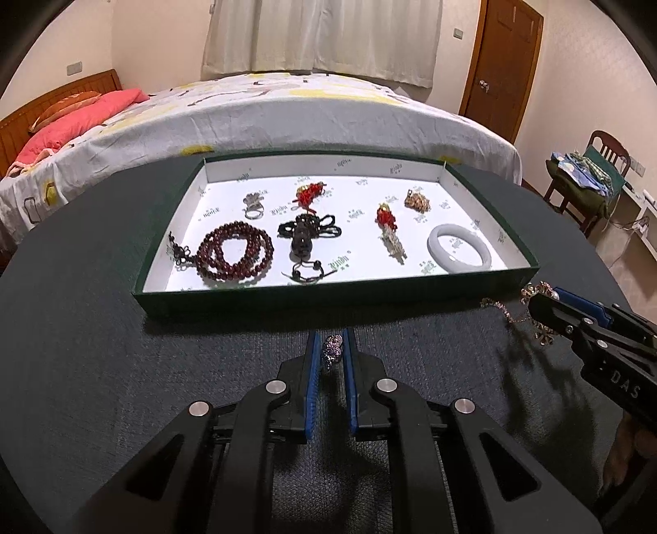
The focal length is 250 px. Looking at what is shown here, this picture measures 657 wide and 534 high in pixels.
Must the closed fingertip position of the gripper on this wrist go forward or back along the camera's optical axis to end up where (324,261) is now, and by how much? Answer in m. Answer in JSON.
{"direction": "forward", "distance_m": 0.069}

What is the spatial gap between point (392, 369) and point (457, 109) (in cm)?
233.3

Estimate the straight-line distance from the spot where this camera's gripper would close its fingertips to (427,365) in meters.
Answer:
0.07

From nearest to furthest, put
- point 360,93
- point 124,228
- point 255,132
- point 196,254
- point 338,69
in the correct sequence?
point 196,254
point 124,228
point 255,132
point 360,93
point 338,69

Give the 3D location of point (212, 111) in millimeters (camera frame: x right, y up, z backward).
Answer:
(-245, 334, -393)

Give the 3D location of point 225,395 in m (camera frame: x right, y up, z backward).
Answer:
(-0.061, -0.069, -0.123)

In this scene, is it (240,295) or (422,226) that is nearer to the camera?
(240,295)

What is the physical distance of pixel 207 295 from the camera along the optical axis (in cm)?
12.9

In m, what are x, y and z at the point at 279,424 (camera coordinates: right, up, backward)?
(-0.016, -0.045, -0.066)

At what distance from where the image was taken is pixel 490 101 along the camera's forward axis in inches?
58.46

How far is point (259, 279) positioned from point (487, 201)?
0.847 ft

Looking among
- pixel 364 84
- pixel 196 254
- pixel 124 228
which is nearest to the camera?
pixel 196 254

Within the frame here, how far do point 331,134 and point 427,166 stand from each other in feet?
0.76

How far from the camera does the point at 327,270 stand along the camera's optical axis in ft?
0.63

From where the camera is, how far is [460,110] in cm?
160.9

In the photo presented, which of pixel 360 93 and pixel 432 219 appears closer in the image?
pixel 432 219

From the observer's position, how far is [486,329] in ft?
0.55

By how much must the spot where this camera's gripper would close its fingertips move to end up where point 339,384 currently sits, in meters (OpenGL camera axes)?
(0.005, -0.029, -0.006)

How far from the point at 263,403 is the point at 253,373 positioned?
7.2 cm

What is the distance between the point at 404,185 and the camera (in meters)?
0.31

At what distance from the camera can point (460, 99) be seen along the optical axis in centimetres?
154.2

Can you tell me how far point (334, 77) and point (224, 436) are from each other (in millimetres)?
1648

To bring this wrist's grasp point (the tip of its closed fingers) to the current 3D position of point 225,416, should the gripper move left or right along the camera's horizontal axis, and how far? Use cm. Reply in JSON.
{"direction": "left", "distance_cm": 3.4}

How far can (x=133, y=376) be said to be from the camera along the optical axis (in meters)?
0.12

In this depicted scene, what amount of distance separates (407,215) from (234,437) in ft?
0.84

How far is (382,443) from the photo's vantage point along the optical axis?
0.371 ft

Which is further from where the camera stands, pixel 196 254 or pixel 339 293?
pixel 196 254
